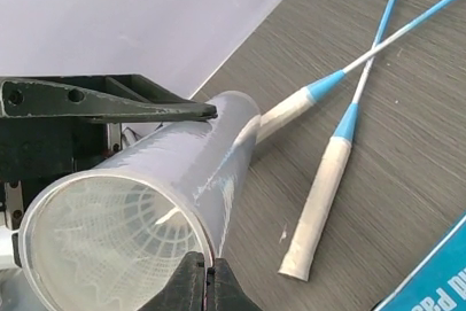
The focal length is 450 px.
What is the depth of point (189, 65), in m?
0.77
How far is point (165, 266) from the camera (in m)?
0.18
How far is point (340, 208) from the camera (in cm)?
47.3
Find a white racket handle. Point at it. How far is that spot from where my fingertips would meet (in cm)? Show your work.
Where the fingertips would meet: at (204, 266), depth ~ 14.9 cm
White racket handle: at (298, 257), depth ~ 45.5 cm
Forward = object depth - fingertip depth = 45.5 - 14.9 = 30.6 cm
Right of the fingertips ~ 9.0 cm
Down from the fingertips ~ 2.8 cm
Distance = sqrt(forward**2 + right**2 + down**2) = sqrt(30.6**2 + 9.0**2 + 2.8**2) = 32.0 cm
